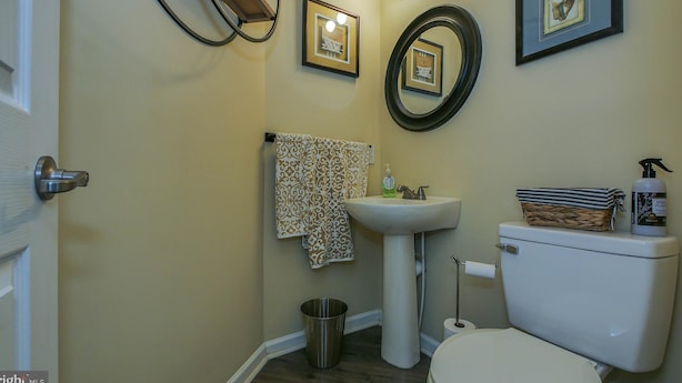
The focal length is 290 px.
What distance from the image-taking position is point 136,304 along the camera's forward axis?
0.81 metres

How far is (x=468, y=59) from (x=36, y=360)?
1.66 meters

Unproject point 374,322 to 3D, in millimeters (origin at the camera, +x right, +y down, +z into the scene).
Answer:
(219, 854, 1904)

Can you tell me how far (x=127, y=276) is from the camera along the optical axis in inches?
30.7

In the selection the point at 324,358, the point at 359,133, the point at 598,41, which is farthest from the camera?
the point at 359,133

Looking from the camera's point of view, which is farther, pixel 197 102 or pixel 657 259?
pixel 197 102

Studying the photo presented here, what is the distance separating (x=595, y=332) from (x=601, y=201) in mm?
377

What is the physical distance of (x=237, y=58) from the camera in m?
1.27

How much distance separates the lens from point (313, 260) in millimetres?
1547

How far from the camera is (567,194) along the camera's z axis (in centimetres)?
94

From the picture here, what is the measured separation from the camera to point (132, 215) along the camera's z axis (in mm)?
792

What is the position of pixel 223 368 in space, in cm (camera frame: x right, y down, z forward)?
(-47, 71, 118)

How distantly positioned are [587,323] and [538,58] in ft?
3.09

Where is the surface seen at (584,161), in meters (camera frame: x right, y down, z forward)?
(0.84, -0.10, 1.02)

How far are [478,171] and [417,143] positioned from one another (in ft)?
1.37

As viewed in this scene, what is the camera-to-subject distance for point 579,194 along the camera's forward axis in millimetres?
918

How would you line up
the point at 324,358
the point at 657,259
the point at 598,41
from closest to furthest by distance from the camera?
the point at 657,259, the point at 598,41, the point at 324,358

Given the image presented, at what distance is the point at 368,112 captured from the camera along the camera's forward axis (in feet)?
6.25

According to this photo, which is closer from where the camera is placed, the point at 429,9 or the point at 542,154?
the point at 542,154

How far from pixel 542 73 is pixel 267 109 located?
3.99 ft

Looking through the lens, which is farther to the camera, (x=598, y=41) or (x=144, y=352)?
(x=598, y=41)

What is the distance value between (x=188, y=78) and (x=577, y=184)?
139cm

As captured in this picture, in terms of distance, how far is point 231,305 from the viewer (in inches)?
48.4
